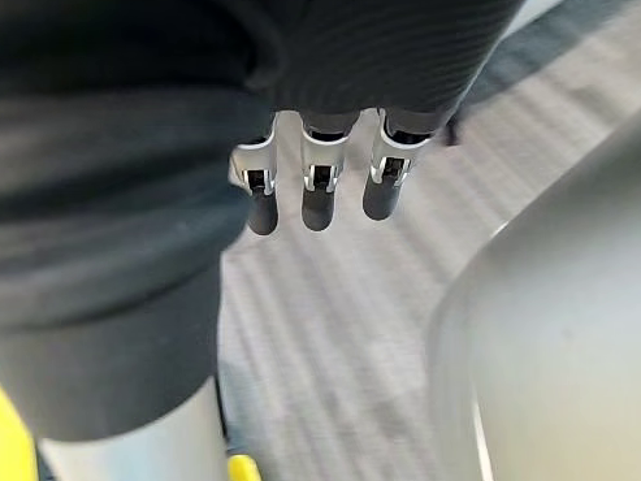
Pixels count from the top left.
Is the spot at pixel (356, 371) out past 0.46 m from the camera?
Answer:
Yes.
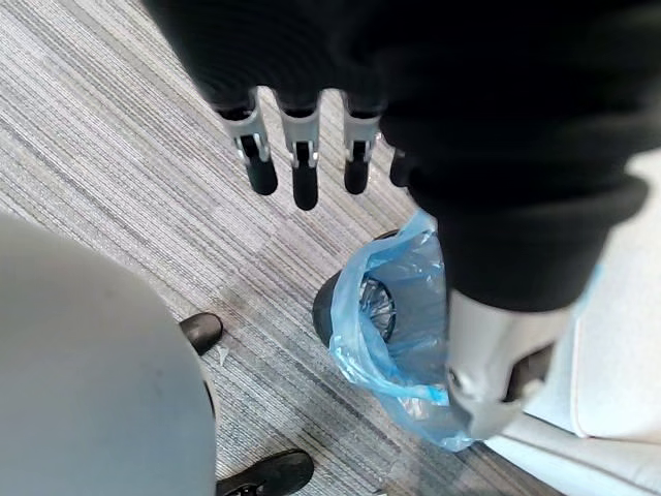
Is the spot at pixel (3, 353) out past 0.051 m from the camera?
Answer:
Yes.
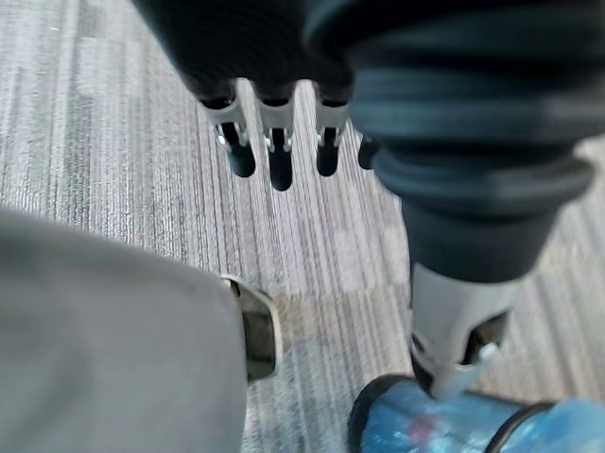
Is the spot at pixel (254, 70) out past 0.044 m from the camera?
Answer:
Yes.
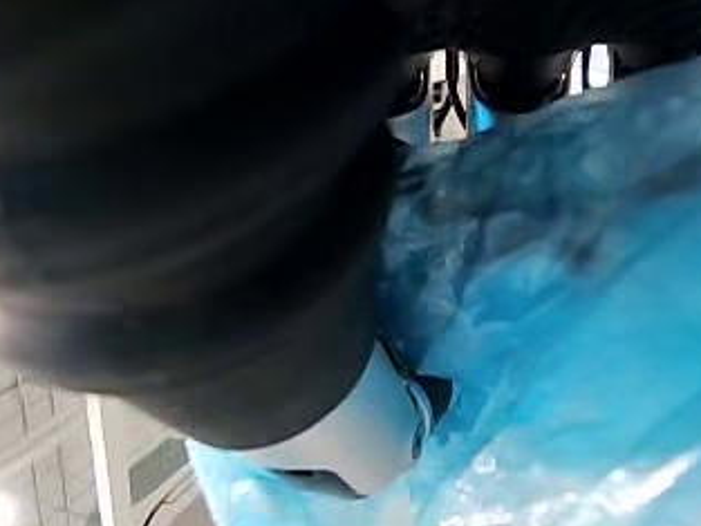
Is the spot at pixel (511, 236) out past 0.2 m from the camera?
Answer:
No.
